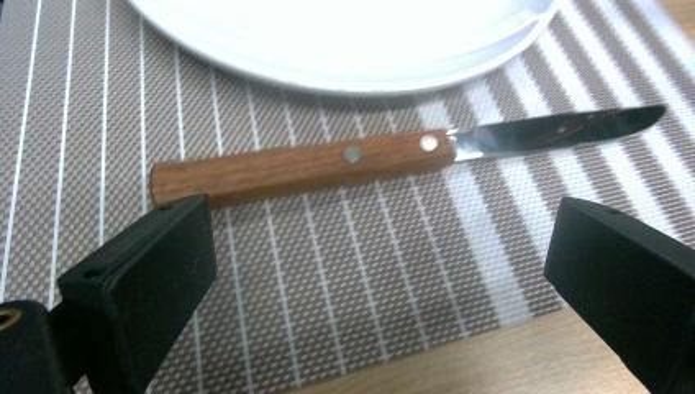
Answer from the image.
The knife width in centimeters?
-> 1.3 cm
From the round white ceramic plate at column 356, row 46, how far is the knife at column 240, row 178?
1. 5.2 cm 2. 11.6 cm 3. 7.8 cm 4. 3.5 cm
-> 3. 7.8 cm
